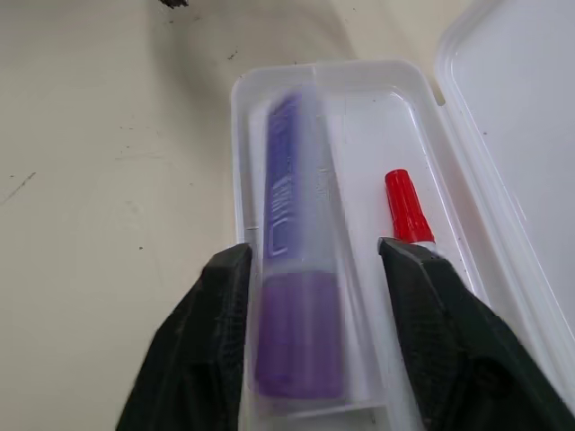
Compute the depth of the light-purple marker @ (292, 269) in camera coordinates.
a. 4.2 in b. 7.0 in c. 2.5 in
a. 4.2 in
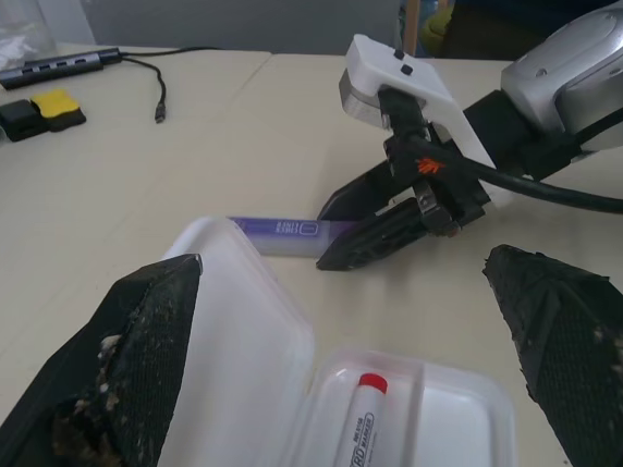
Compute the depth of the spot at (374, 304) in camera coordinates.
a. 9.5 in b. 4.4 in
a. 9.5 in
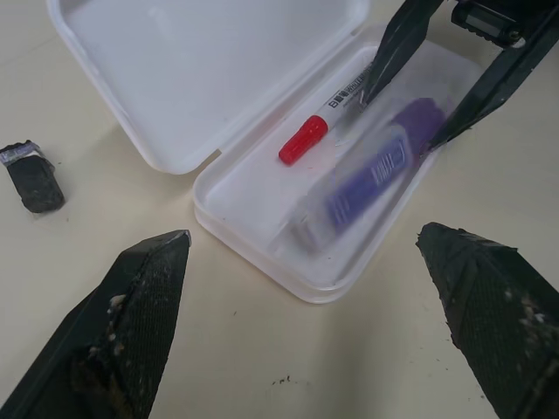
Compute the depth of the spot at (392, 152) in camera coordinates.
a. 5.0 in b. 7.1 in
b. 7.1 in
